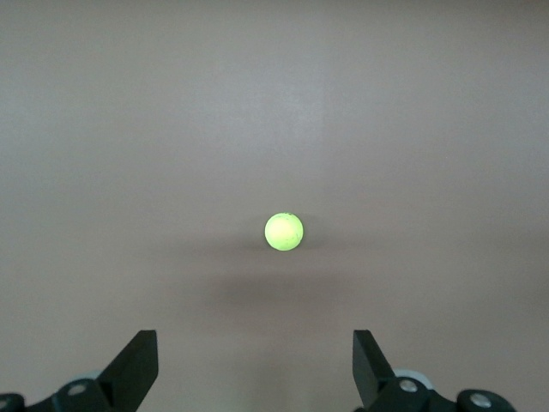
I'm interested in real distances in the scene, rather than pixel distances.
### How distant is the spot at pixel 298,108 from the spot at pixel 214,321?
They're about 392 millimeters apart.

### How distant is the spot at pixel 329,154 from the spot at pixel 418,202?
They're about 169 millimeters apart.

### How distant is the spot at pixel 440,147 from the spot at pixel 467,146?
They're about 44 millimeters apart.

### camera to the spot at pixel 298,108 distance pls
I'd say 529 millimeters.

